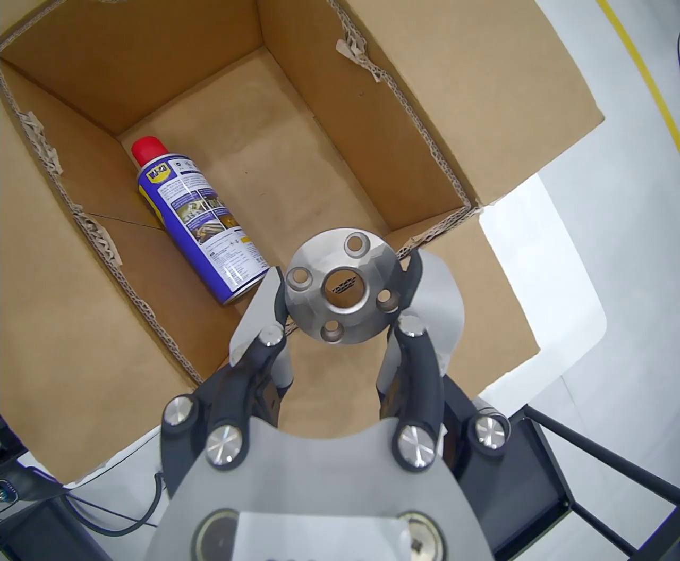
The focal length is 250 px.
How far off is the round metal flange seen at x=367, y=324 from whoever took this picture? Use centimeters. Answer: 11.3
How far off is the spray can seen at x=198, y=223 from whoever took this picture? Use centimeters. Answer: 24.6
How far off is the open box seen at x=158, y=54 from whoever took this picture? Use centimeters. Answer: 23.9
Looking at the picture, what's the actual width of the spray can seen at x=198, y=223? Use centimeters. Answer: 6.2
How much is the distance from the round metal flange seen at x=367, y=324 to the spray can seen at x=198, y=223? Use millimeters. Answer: 211
